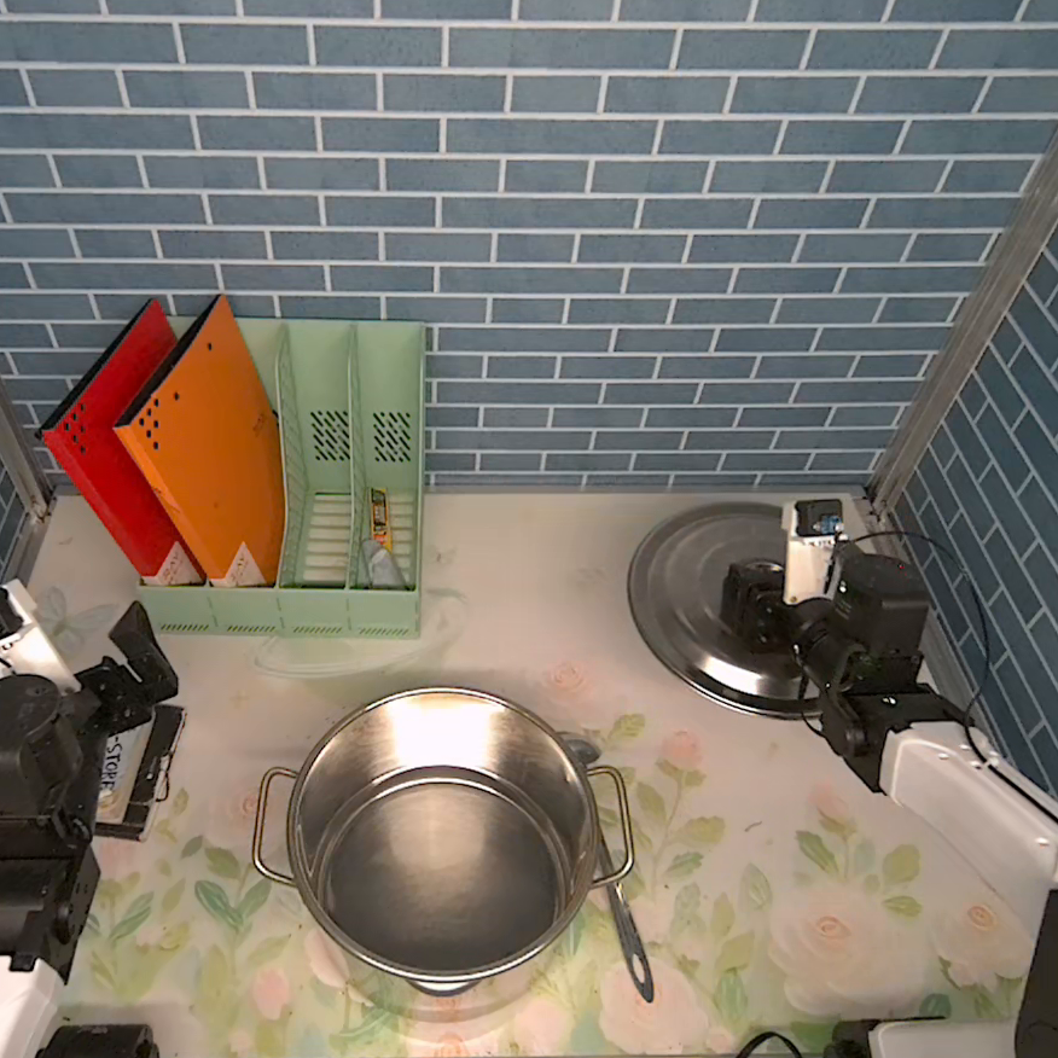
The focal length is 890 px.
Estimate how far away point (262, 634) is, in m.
1.063
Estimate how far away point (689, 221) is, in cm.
96.3
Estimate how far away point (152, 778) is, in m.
0.934
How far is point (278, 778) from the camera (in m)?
0.779
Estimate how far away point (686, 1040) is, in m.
0.799
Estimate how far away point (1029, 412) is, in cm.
98.2
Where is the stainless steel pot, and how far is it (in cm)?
(442, 841), 92.6 cm
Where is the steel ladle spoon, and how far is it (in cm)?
(635, 955), 84.0 cm
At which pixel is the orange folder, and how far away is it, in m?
(199, 439), 0.917 m
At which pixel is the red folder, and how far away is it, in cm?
(83, 437), 88.7 cm
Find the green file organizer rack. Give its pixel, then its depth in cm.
(335, 391), 106.6 cm
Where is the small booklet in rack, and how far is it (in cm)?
(384, 570), 111.9 cm
